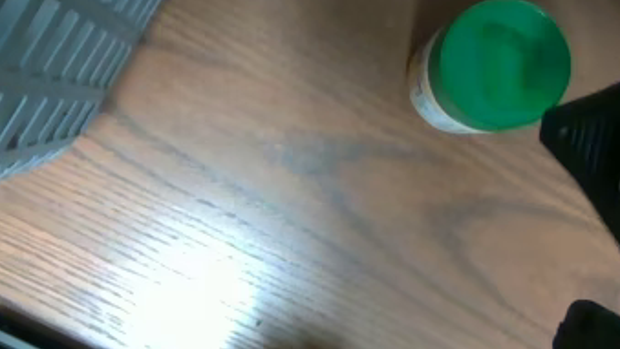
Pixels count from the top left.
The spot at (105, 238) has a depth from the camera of 379 mm.
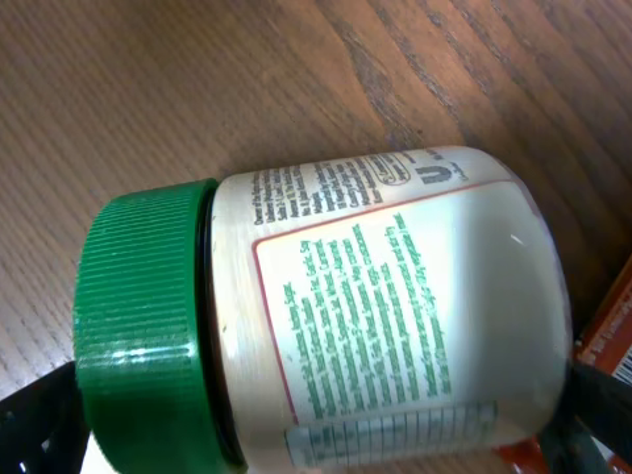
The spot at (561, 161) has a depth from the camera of 141 mm.
